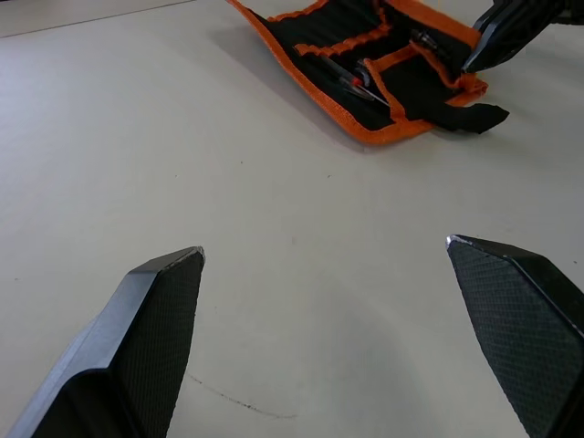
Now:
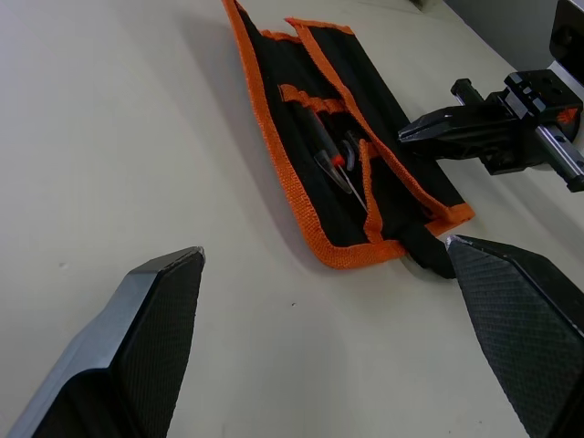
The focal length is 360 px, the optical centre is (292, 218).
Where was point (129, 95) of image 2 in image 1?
[190, 93]
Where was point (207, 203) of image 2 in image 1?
[257, 139]
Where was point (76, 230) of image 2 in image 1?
[182, 166]
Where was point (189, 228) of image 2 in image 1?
[248, 154]
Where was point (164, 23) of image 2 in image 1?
[199, 45]
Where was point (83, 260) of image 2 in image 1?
[191, 179]
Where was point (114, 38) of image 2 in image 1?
[172, 65]
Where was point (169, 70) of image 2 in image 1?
[211, 72]
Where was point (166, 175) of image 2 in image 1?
[226, 130]
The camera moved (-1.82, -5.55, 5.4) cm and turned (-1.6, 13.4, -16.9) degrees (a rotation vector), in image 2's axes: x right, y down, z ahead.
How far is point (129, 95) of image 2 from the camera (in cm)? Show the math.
Same point in image 1: (190, 93)
Lens distortion: small
With the camera's turn undone = (190, 93) rotated by (1.6, -13.4, 16.9) degrees = (139, 30)
Parallax in y = 30 - 95 = -65 px
Pixels from centre = 30 - 218 = -188 px
Depth = (focal length · move down - pixels from centre · move ahead) / parallax = (360 · (-5.55) - (-188) · 5.4) / (-65) = (-1998 - (-1015.2)) / (-65) = -982.8 / (-65) = 15.1 cm
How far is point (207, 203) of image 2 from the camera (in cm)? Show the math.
Same point in image 1: (257, 139)
Lens distortion: small
With the camera's turn undone = (257, 139) rotated by (1.6, -13.4, 16.9) degrees = (197, 105)
Parallax in y = 105 - 203 = -98 px
Pixels from centre = 105 - 218 = -113 px
Depth = (focal length · move down - pixels from centre · move ahead) / parallax = (360 · (-5.55) - (-113) · 5.4) / (-98) = (-1998 - (-610.2)) / (-98) = -1387.8 / (-98) = 14.2 cm
